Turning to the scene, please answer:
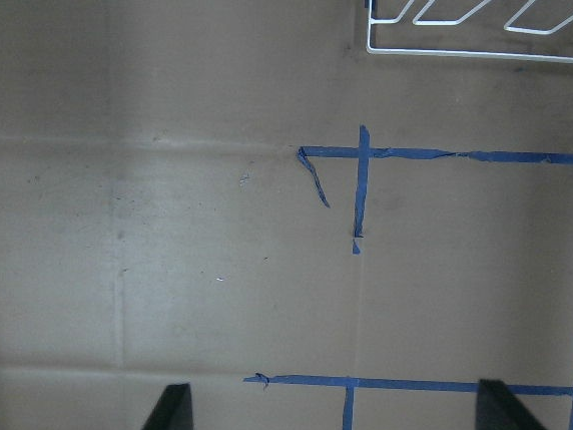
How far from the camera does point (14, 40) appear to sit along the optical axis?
1.525 ft

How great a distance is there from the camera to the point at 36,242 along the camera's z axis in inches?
19.26

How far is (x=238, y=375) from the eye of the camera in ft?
1.629

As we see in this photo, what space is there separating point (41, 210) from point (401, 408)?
0.430 m

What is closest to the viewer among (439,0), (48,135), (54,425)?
(439,0)

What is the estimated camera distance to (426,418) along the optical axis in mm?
492

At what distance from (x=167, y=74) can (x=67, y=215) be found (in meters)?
0.177

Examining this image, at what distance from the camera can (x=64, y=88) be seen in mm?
468

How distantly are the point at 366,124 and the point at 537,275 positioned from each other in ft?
0.761

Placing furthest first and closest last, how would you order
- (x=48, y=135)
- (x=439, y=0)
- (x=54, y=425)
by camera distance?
(x=54, y=425), (x=48, y=135), (x=439, y=0)

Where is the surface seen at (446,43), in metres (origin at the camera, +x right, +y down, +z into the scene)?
(0.152, -0.163, 0.443)

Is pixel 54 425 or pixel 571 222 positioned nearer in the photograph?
pixel 571 222

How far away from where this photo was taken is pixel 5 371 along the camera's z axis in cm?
51.0

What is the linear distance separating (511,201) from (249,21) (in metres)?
0.311

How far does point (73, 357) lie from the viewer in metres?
0.504

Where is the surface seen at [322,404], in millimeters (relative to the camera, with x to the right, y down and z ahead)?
(38, 204, 496)

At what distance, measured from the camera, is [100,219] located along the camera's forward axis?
0.483 metres

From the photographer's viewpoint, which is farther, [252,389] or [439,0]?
[252,389]

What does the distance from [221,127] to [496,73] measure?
271 mm

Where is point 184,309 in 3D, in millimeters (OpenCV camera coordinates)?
(-107, 99, 490)

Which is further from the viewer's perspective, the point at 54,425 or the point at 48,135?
the point at 54,425

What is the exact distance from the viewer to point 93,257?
1.601 ft

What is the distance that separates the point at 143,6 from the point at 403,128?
0.277 meters
